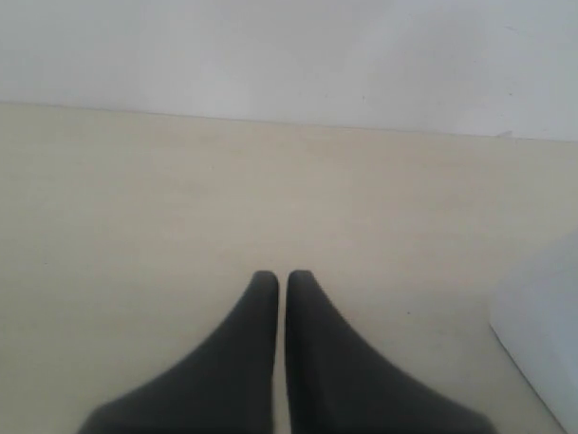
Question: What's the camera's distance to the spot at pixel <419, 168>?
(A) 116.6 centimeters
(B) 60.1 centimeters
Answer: B

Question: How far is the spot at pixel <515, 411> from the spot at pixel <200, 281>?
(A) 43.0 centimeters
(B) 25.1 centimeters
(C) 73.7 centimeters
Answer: B

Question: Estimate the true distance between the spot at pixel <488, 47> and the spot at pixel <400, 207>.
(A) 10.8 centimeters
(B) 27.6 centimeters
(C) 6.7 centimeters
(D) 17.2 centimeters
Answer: B

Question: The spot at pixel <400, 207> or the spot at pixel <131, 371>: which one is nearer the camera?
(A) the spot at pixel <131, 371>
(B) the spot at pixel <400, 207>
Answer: A

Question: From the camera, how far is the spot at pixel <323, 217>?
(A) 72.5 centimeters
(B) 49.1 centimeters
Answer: B

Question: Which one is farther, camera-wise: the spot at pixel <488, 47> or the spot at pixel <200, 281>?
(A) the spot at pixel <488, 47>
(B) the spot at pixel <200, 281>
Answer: A

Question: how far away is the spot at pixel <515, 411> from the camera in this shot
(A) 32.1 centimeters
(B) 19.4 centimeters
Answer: A

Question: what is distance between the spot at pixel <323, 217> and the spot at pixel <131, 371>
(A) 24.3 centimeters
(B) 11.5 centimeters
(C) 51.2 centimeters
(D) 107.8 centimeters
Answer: A

